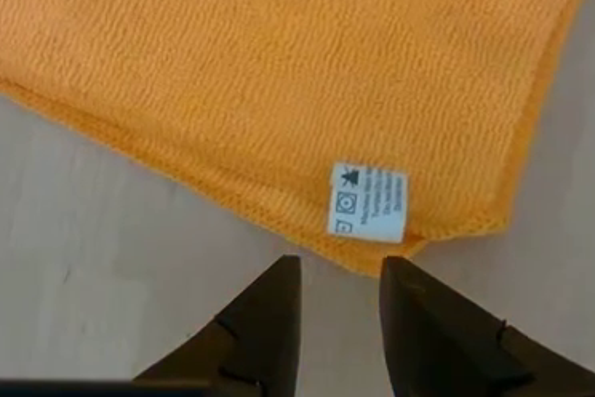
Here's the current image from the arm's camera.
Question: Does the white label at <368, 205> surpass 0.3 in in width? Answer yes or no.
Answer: Yes

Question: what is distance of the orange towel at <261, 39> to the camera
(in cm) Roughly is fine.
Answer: 15 cm

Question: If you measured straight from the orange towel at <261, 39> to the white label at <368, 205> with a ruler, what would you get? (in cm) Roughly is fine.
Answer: 6 cm

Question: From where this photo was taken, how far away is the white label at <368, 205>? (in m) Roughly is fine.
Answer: 0.14 m

